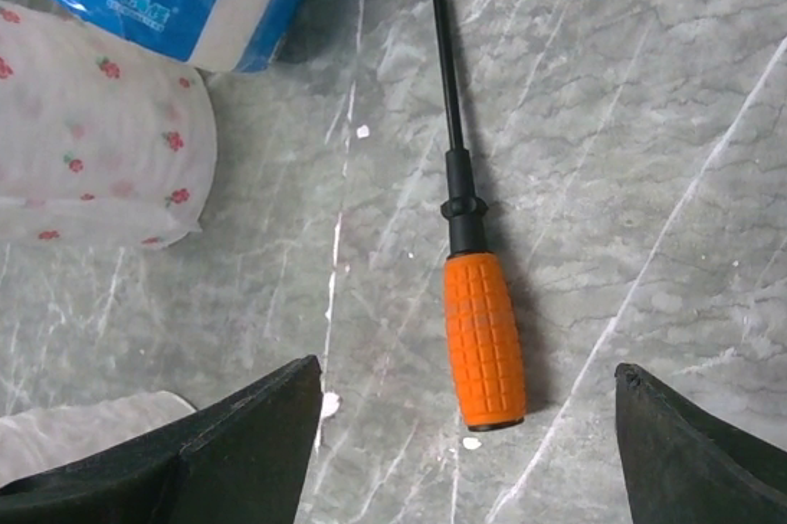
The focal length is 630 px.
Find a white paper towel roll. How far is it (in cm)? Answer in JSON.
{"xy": [42, 143], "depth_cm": 25.9}
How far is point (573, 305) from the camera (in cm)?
22.9
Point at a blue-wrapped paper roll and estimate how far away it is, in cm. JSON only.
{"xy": [203, 6], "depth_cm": 23.2}
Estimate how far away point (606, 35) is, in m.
0.218
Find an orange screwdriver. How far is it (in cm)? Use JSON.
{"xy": [482, 333], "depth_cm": 22.3}
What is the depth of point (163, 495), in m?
0.079
